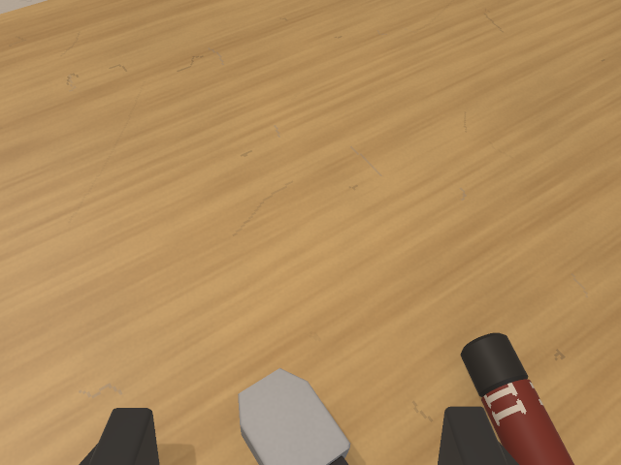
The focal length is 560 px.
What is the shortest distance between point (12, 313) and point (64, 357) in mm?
18

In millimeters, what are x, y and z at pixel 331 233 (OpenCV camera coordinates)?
(6, 0, 152)

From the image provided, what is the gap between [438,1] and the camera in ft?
0.711

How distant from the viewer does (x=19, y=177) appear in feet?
0.513

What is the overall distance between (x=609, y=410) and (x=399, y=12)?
15.3 centimetres

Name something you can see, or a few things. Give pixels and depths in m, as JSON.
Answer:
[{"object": "USB stick", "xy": [289, 423], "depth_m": 0.113}]

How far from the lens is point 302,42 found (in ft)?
0.649

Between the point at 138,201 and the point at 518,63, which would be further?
the point at 518,63

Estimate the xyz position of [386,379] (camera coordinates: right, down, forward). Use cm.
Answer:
(1.8, 3.4, 13.0)

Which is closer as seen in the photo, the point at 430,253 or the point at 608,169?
the point at 430,253

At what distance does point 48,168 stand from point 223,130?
51 mm

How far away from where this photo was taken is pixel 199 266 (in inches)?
5.66

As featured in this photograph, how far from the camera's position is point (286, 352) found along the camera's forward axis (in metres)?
0.132

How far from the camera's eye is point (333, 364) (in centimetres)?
13.1

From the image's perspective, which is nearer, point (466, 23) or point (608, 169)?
point (608, 169)

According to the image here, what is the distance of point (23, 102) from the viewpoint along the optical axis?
6.81 inches

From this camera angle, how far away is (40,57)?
185 millimetres

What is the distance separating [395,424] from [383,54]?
0.418 feet
